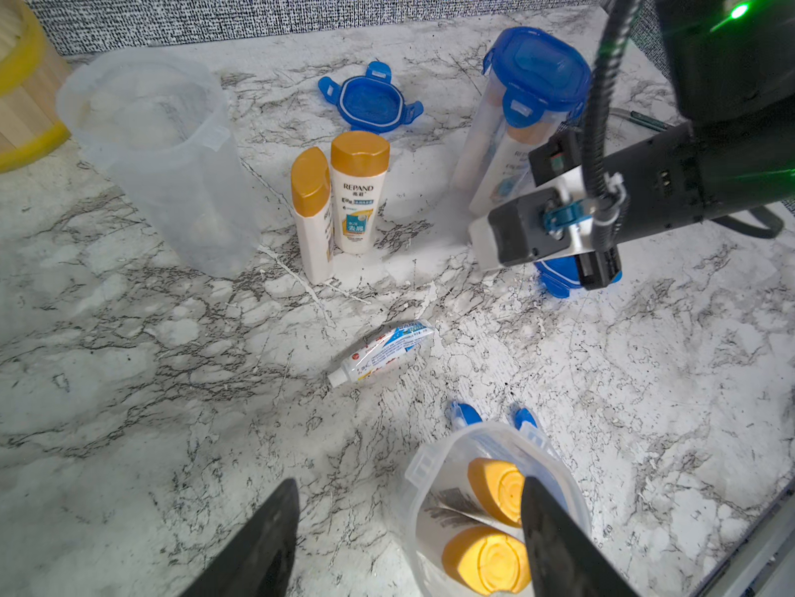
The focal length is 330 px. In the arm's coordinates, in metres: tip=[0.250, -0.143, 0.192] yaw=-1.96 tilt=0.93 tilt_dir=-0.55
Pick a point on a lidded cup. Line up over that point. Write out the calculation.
Lidded cup: at (525, 103)
Where the gripper would land: (355, 480)
Gap right in the image ≈ 0.104 m
Gap up in the image ≈ 0.244 m
Image right, in the arm's axes = (cos(yaw), sin(yaw)) = (cos(-1.96), sin(-1.96)) = (-0.379, -0.925)
Image up, in the arm's axes = (-sin(yaw), cos(yaw)) = (0.925, -0.379)
Move = gap right × image right + gap up × image up = 0.104 × (-0.379, -0.925) + 0.244 × (0.925, -0.379) = (0.186, -0.189) m
Target = tip + move = (0.250, -0.143) + (0.186, -0.189) = (0.436, -0.332) m
Length of the move = √(0.186² + (-0.189)²) = 0.265 m
Lined up already (within 0.02 m)? 0.265 ≥ 0.02, so no
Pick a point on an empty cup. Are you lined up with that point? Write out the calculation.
Empty cup: at (158, 154)
Where the gripper would land: (355, 480)
Gap right in the image ≈ -0.124 m
Gap up in the image ≈ 0.150 m
Image right, in the arm's axes = (cos(yaw), sin(yaw)) = (cos(-1.96), sin(-1.96)) = (-0.379, -0.925)
Image up, in the arm's axes = (-sin(yaw), cos(yaw)) = (0.925, -0.379)
Move = gap right × image right + gap up × image up = -0.124 × (-0.379, -0.925) + 0.150 × (0.925, -0.379) = (0.186, 0.058) m
Target = tip + move = (0.250, -0.143) + (0.186, 0.058) = (0.436, -0.085) m
Length of the move = √(0.186² + 0.058²) = 0.195 m
Lined up (within 0.02 m)? 0.195 ≥ 0.02, so no
